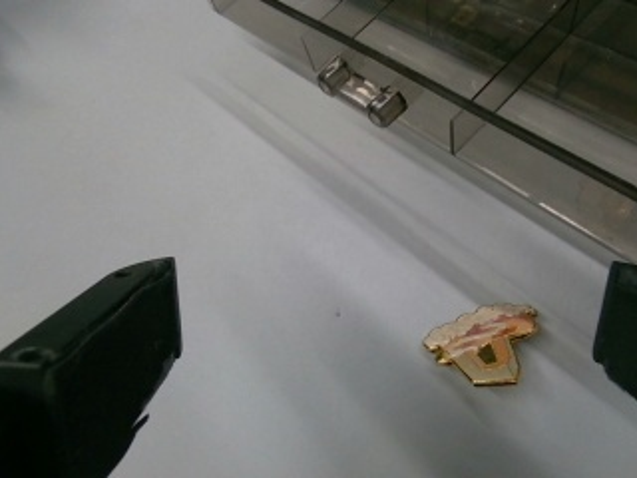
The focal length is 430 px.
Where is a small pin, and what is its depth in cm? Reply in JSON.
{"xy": [470, 343], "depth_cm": 14.5}
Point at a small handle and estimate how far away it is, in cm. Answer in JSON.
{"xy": [381, 102], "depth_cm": 14.0}
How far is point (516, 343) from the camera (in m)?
0.146
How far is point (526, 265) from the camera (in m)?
0.157
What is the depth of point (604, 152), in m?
0.171
